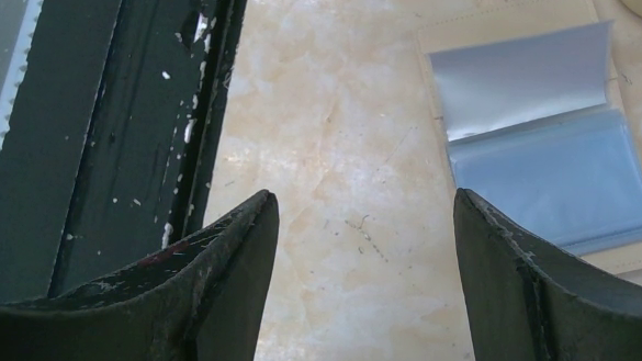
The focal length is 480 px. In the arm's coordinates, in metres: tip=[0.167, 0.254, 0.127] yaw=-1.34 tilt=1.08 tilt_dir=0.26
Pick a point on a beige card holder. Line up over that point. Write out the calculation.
Beige card holder: at (505, 19)
Spot straight below the gripper: (382, 218)
Offset right in the image ≈ 0.073 m
Offset up in the image ≈ 0.115 m
Image right, in the arm's axes = (cos(yaw), sin(yaw)) = (cos(-1.34), sin(-1.34)) = (0.229, -0.973)
Image up, in the arm's axes = (-sin(yaw), cos(yaw)) = (0.973, 0.229)
Move = offset right · image right + offset up · image up = 0.073 · (0.229, -0.973) + 0.115 · (0.973, 0.229) = (0.129, -0.045) m
Goal = tip + move = (0.167, 0.254) + (0.129, -0.045) = (0.296, 0.209) m
Distance to move = √(0.129² + (-0.045)²) = 0.137 m
Lined up before moving (within 0.02 m)? 0.137 ≥ 0.02, so no
